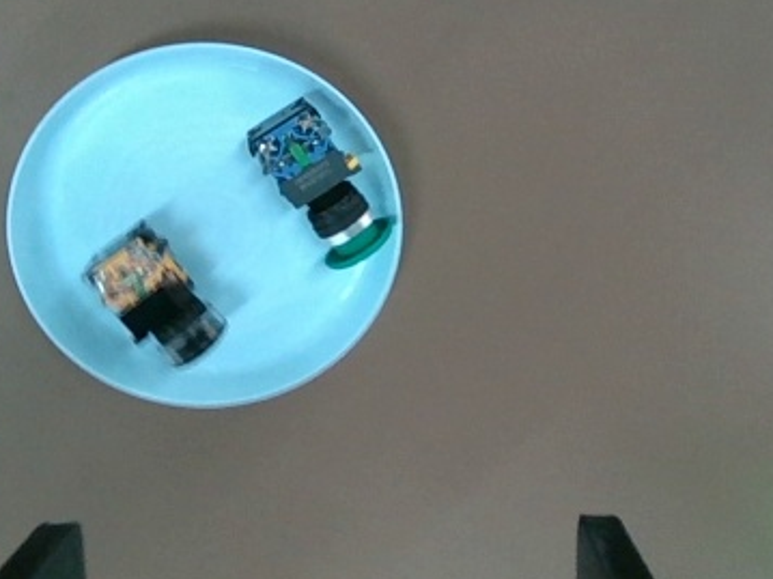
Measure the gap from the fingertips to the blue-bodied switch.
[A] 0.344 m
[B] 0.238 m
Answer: B
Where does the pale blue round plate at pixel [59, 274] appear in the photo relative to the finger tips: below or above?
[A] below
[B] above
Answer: B
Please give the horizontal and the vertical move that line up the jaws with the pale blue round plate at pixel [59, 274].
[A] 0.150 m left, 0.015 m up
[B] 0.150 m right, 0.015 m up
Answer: A
